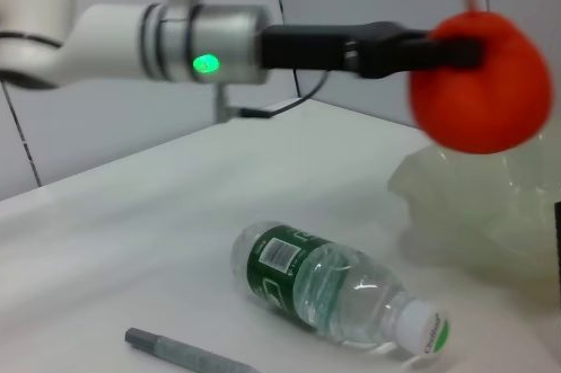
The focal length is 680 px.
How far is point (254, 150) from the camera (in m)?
0.866
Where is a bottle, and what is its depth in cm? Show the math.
Location: (326, 284)
Endpoints: (319, 333), (360, 252)
Size in pixels = sqrt((360 - 319)**2 + (333 - 252)**2) = 91 px
Physical size ~ 6.1 cm
Distance = focal length * physical size / size in pixels = 680 * 6.1 / 91 = 45.6 cm
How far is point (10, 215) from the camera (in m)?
0.822
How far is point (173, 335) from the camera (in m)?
0.514
